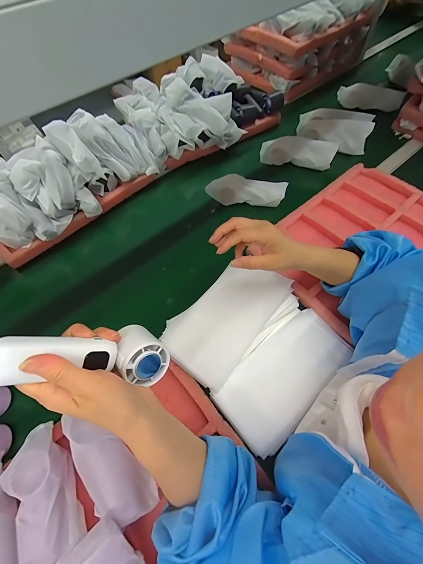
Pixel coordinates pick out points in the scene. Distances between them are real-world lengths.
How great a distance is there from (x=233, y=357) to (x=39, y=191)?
575mm

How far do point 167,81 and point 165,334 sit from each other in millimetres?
752

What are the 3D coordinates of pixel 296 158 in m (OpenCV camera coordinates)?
(0.236, -0.342, 0.680)

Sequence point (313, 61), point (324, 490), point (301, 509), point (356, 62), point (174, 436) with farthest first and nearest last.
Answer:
1. point (356, 62)
2. point (313, 61)
3. point (174, 436)
4. point (324, 490)
5. point (301, 509)

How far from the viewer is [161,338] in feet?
1.440

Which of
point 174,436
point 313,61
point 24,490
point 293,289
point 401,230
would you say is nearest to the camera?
point 174,436

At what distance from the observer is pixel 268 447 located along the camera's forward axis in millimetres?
368

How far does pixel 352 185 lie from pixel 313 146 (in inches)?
5.84

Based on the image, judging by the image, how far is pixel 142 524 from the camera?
0.338 m

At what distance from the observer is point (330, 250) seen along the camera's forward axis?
417mm

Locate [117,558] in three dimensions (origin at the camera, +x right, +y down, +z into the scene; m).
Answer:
(-0.109, 0.321, 0.286)

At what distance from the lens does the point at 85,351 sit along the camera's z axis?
234mm

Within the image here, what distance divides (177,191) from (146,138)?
0.170 m

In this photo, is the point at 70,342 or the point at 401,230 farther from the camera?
the point at 401,230

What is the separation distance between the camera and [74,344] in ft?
0.760

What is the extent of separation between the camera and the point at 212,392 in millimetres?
404

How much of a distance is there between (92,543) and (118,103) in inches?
40.03

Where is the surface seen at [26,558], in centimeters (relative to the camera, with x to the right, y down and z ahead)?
(-22.7, 33.9, 30.2)

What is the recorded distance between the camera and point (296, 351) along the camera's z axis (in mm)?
437

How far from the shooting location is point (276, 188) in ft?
2.003

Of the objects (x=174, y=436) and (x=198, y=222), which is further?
(x=198, y=222)

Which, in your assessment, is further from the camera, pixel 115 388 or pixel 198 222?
pixel 198 222

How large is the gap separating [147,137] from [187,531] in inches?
32.58
